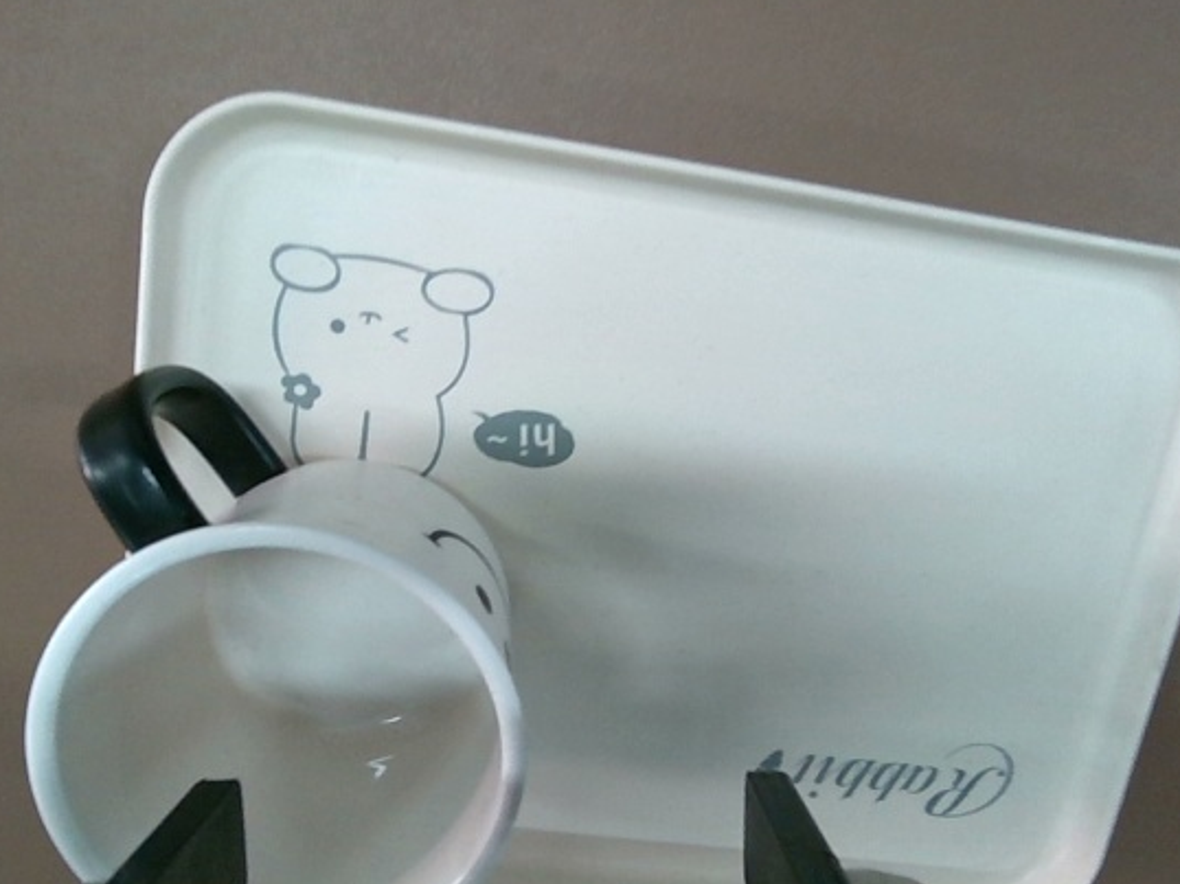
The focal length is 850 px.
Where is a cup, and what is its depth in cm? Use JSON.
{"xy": [305, 646], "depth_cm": 24.6}
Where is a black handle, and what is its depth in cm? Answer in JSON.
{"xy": [130, 474], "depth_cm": 16.2}
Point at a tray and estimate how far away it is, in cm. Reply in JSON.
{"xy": [841, 477], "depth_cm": 24.8}
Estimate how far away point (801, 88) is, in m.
0.227
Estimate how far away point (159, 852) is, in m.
0.123
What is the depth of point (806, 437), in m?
0.245
